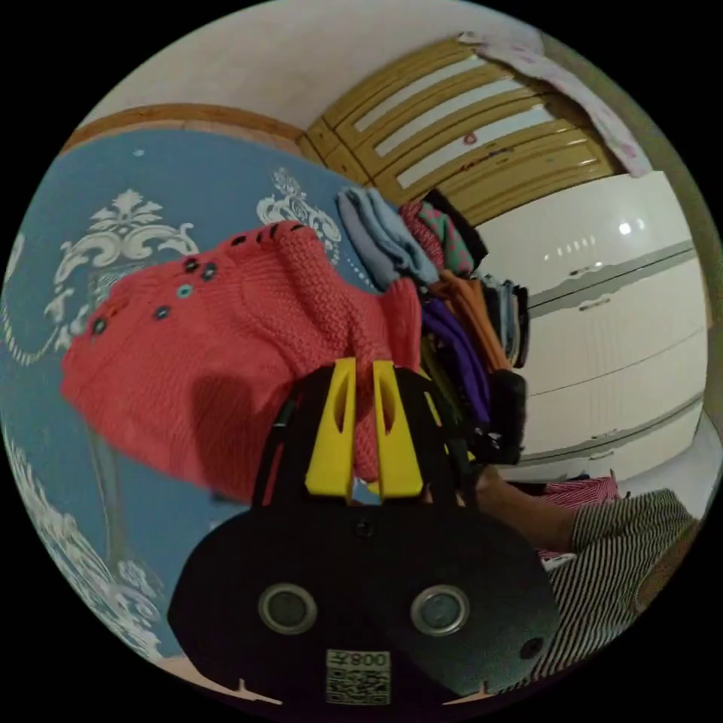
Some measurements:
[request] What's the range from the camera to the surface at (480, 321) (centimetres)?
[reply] 41.3 cm, roughly.
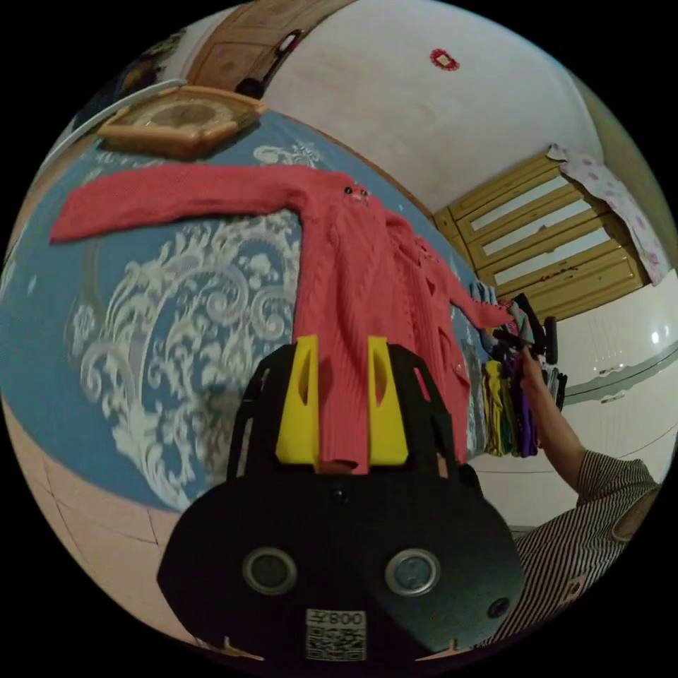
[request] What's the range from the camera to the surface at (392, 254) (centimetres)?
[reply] 47.5 cm, roughly.
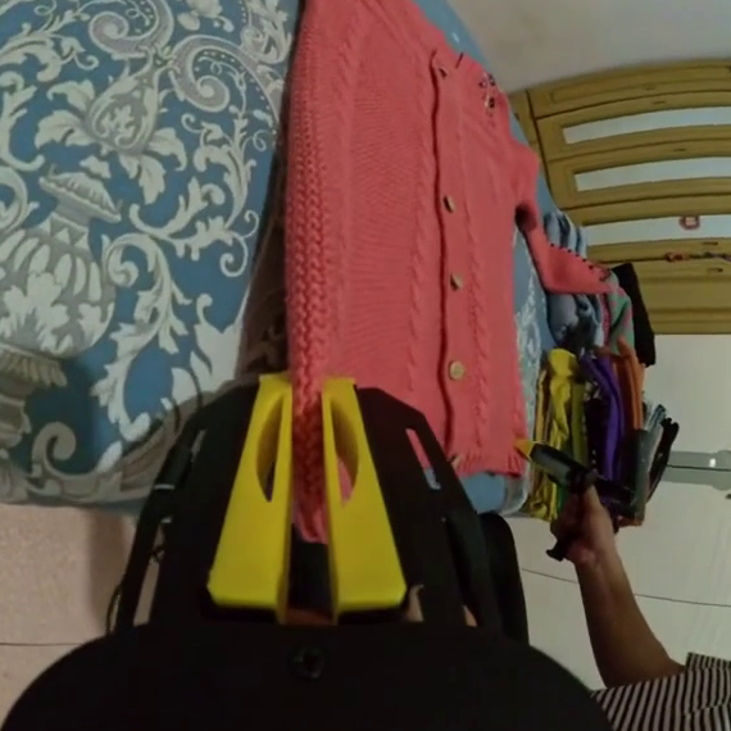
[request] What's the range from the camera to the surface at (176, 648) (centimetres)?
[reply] 4.1 cm, roughly.
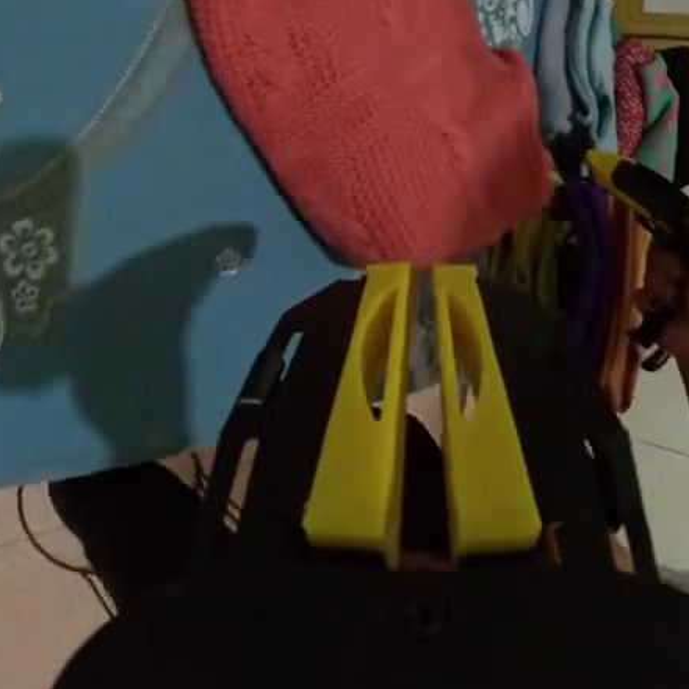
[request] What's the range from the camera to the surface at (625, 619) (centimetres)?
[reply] 4.5 cm, roughly.
